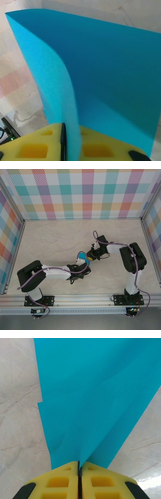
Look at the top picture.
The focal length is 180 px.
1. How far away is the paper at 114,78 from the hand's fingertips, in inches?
1.5 in in a straight line.
